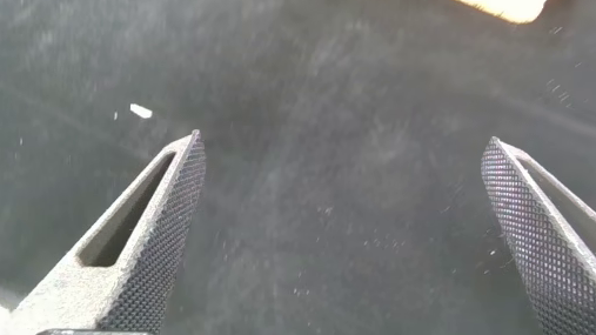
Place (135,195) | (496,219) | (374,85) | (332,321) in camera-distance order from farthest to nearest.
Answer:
1. (374,85)
2. (496,219)
3. (332,321)
4. (135,195)

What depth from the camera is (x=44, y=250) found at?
34.4 centimetres

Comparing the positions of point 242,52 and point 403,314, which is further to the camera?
point 242,52

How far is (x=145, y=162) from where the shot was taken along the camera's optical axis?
0.37m

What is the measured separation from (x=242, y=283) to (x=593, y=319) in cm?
29.6

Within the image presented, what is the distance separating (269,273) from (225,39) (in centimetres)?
24.8

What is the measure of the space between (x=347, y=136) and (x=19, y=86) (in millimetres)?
331

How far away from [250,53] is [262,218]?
0.578ft

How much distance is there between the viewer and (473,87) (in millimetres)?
405

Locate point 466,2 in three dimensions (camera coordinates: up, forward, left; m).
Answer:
(0.193, 0.437, -0.197)

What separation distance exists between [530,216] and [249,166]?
11.55 inches

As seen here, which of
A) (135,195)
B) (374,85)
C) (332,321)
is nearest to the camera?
(135,195)

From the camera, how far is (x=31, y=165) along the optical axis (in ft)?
1.20

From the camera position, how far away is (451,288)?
1.135 feet

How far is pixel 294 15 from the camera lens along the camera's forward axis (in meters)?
0.42

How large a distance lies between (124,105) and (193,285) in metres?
0.19

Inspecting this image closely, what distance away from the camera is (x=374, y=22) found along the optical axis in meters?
0.42

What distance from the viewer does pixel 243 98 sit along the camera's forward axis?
393 millimetres

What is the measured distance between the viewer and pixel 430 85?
1.325 ft

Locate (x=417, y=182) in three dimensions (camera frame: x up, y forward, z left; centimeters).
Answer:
(-1.5, 37.3, -11.9)

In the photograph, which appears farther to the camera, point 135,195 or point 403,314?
point 403,314

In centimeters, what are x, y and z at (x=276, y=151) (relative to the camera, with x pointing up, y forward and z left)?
(1.6, 37.9, 2.0)
